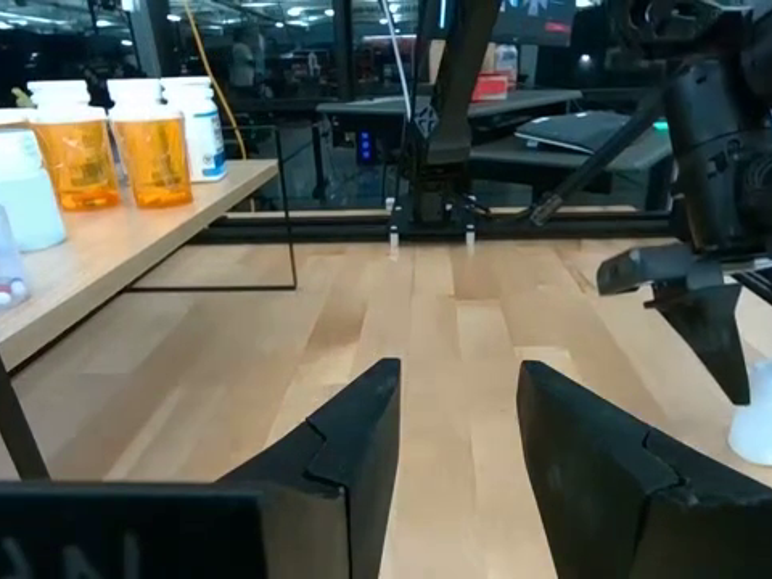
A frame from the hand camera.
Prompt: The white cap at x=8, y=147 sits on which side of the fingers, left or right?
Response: Left.

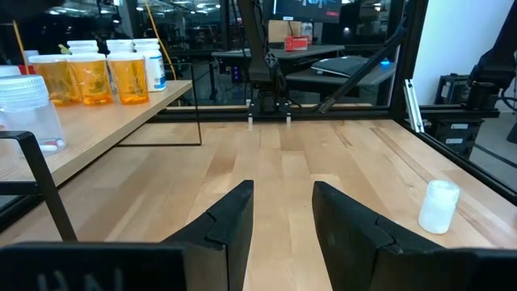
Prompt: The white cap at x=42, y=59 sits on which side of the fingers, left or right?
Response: Left.

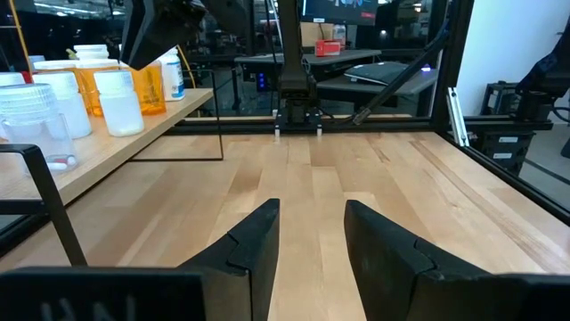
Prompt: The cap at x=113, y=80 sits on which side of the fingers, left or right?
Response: Left.

